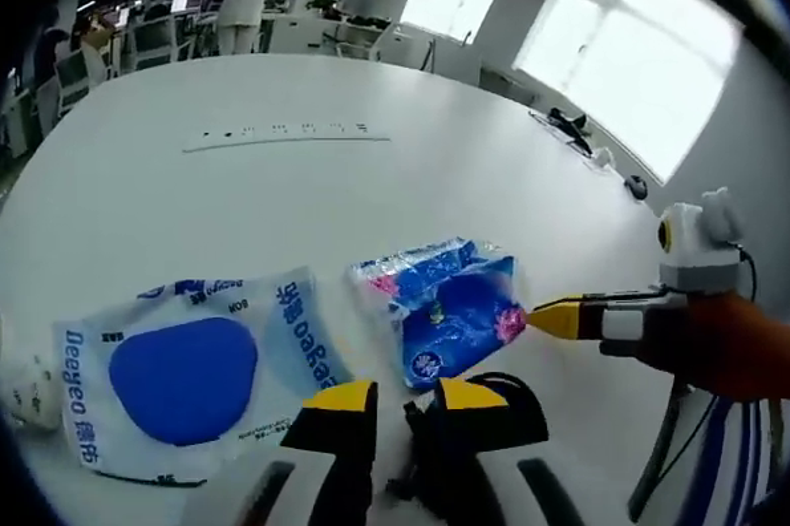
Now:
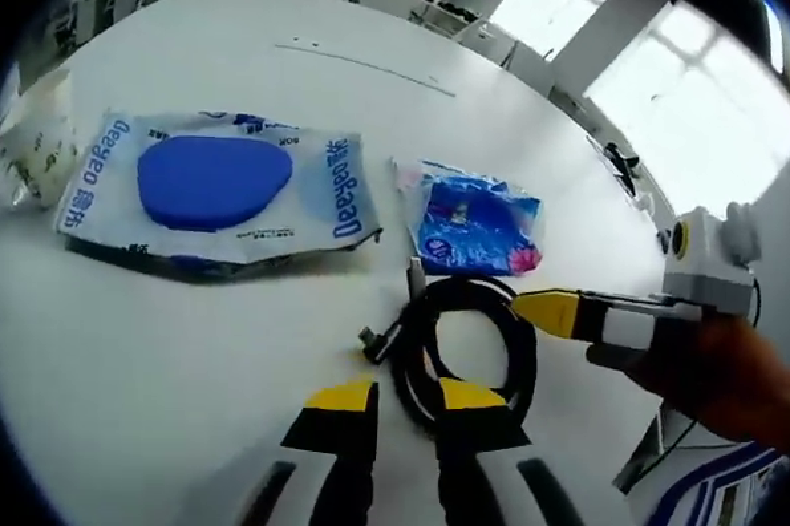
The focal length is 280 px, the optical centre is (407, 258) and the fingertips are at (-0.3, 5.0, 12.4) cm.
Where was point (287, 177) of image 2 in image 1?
[255, 357]
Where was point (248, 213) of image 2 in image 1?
[239, 410]
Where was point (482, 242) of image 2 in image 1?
[465, 328]
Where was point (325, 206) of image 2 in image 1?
[303, 376]
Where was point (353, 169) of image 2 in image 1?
[316, 331]
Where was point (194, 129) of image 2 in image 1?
[142, 316]
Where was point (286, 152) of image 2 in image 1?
[241, 323]
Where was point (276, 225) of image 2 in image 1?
[269, 416]
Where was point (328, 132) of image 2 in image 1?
[273, 277]
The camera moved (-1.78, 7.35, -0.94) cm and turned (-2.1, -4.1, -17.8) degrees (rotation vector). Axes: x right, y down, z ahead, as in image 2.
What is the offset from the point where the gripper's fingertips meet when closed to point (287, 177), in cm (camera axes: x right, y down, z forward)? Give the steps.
Match in image 1: (255, 357)
Lens distortion: too large to triangulate
Depth by eye ≈ 15.6 cm
Right of the camera ≈ -7.4 cm
Down from the camera ≈ -5.0 cm
From the fingertips = (right, down, depth) - fingertips = (-7.4, -5.0, 15.6) - (-0.3, 5.0, 12.4) = (-7.1, -10.0, 3.2) cm
If I closed now, would that point be between the fingertips? no
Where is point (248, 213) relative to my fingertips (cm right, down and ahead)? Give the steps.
Match in image 1: (239, 410)
Lens distortion: too large to triangulate
Depth by eye ≈ 13.5 cm
Right of the camera ≈ -8.7 cm
Down from the camera ≈ -2.5 cm
From the fingertips = (right, down, depth) - fingertips = (-8.7, -2.5, 13.5) - (-0.3, 5.0, 12.4) = (-8.4, -7.5, 1.1) cm
If I closed now, would that point be between the fingertips? no
